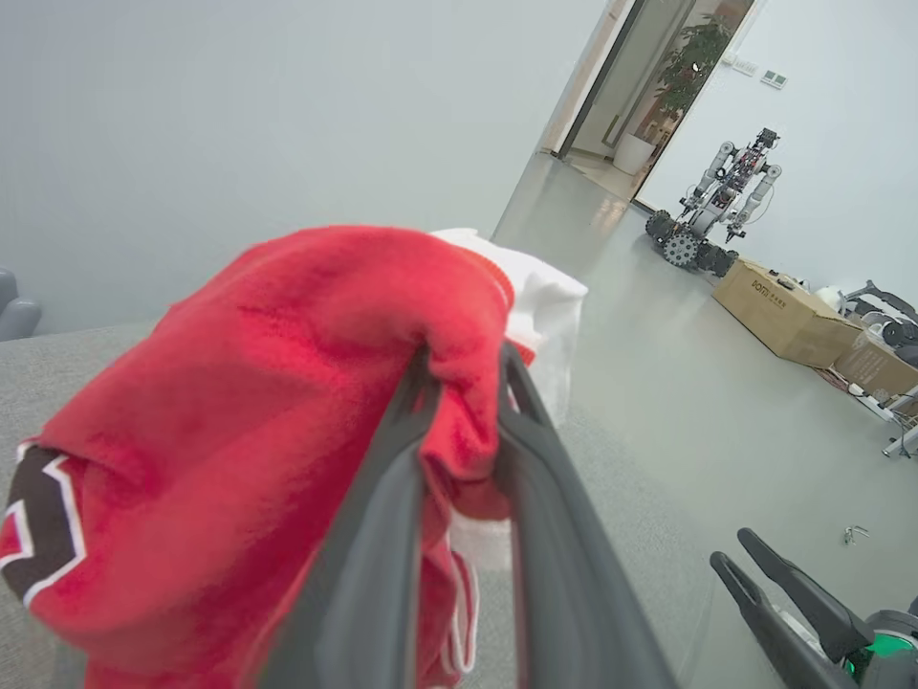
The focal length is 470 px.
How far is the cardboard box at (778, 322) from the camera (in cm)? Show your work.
Real span ≈ 29.5 cm
Edge pixels: (764, 343), (803, 289)
Span in pixels = √((803 − 764)² + (343 − 289)²) = 67 px
Depth = focal length × real span ÷ span in pixels = 470 × 29.5 ÷ 67 = 206.9 cm
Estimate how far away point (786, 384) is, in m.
1.95
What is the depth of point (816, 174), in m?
2.64
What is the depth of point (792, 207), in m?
2.74
